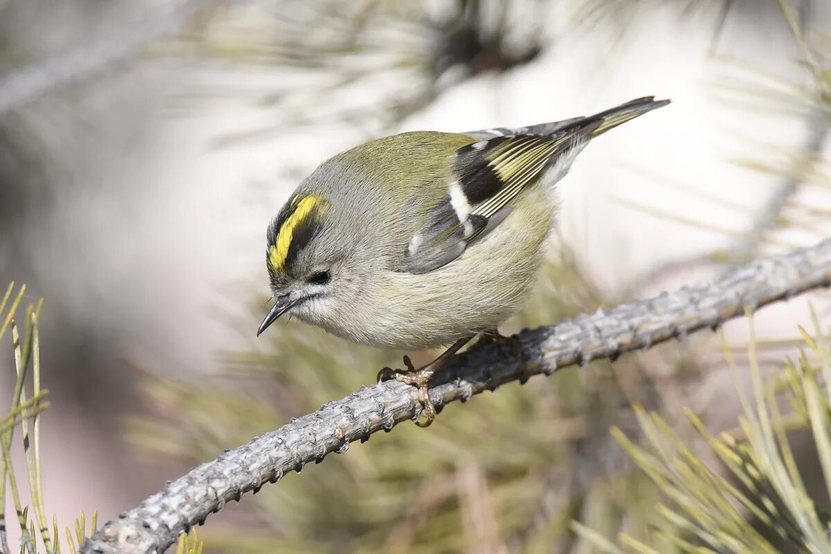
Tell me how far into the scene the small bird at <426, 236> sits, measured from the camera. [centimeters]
23.7 cm.
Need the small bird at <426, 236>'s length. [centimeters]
8.6 cm.
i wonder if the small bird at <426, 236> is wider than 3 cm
Yes.
